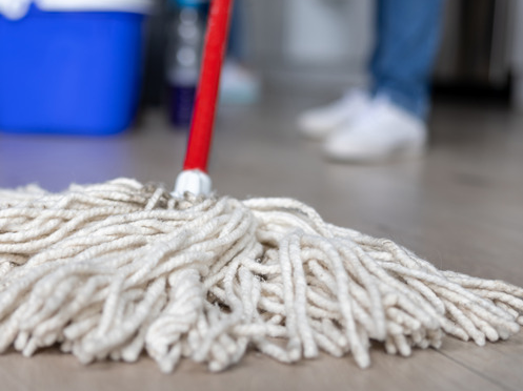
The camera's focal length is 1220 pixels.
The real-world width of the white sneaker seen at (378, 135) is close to 0.11 m.
